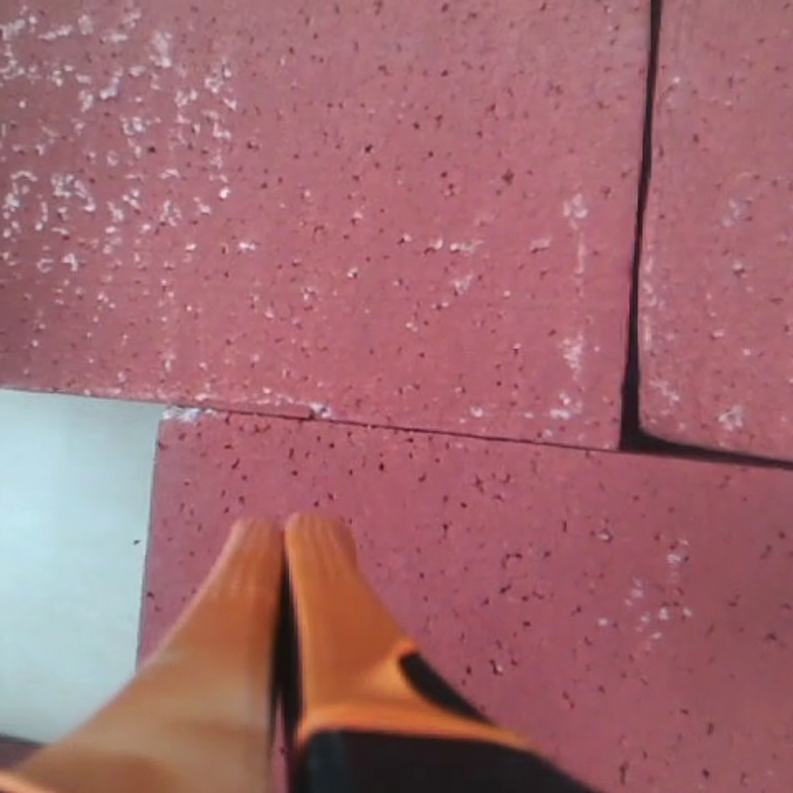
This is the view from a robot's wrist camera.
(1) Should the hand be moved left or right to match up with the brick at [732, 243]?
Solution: right
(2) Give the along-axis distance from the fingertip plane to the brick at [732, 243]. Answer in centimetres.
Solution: 7.2
